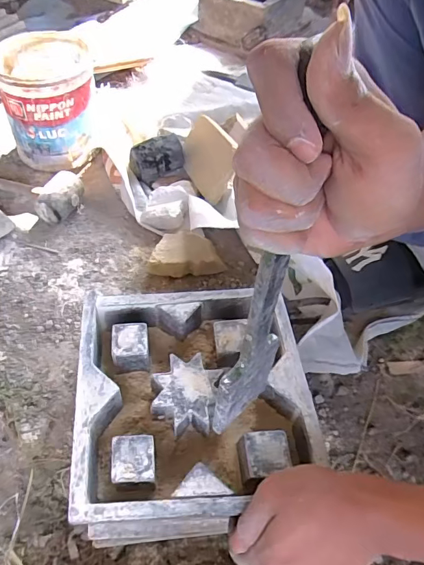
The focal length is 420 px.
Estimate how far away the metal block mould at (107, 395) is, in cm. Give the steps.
Opposite edges: (71, 447), (325, 447)
Real size ≈ 26.4 cm
Size in the image = 325 − 71 = 254 px
Depth = focal length × real size / size in the image = 420 × 26.4 / 254 = 43.7 cm
